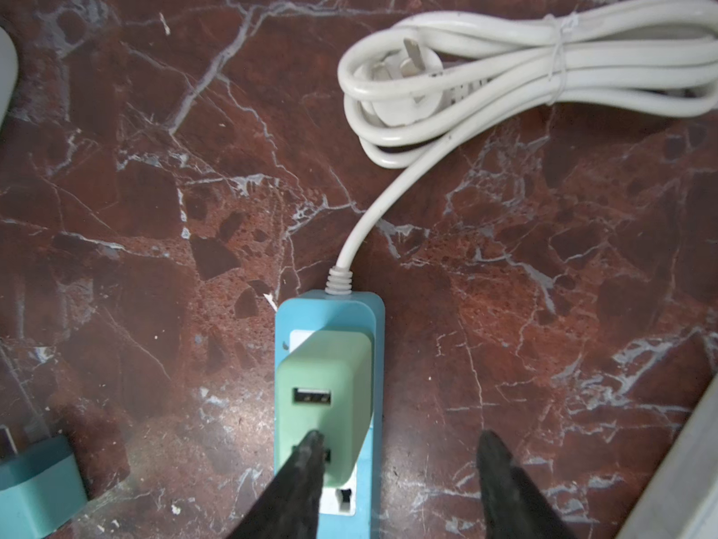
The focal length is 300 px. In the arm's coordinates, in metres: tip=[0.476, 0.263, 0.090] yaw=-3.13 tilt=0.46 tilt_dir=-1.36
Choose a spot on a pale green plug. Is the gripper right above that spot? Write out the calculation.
Pale green plug: pixel (325, 397)
Going straight down, the gripper lands at: (407, 364)
Offset right in the image ≈ -0.022 m
Offset up in the image ≈ 0.012 m, after correcting for the viewing angle (in raw pixels, the point is below the landing spot)
Image right, in the arm's axes = (cos(yaw), sin(yaw)) = (cos(-3.13), sin(-3.13)) = (-1.000, -0.012)
Image up, in the arm's axes = (-sin(yaw), cos(yaw)) = (0.012, -1.000)
Move = offset right × image right + offset up × image up = -0.022 × (-1.000, -0.012) + 0.012 × (0.012, -1.000) = (0.022, -0.012) m
Goal = tip + move = (0.476, 0.263) + (0.022, -0.012) = (0.498, 0.251) m
Length of the move = √(0.022² + (-0.012)²) = 0.025 m
Lined up (within 0.02 m)? 0.025 ≥ 0.02, so no
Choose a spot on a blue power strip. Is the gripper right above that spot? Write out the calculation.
Blue power strip: pixel (377, 321)
Going straight down, the gripper lands at: (407, 364)
Offset right in the image ≈ -0.013 m
Offset up in the image ≈ 0.027 m
Image right, in the arm's axes = (cos(yaw), sin(yaw)) = (cos(-3.13), sin(-3.13)) = (-1.000, -0.012)
Image up, in the arm's axes = (-sin(yaw), cos(yaw)) = (0.012, -1.000)
Move = offset right × image right + offset up × image up = -0.013 × (-1.000, -0.012) + 0.027 × (0.012, -1.000) = (0.013, -0.027) m
Goal = tip + move = (0.476, 0.263) + (0.013, -0.027) = (0.489, 0.236) m
Length of the move = √(0.013² + (-0.027)²) = 0.030 m
Lined up (within 0.02 m)? 0.030 ≥ 0.02, so no
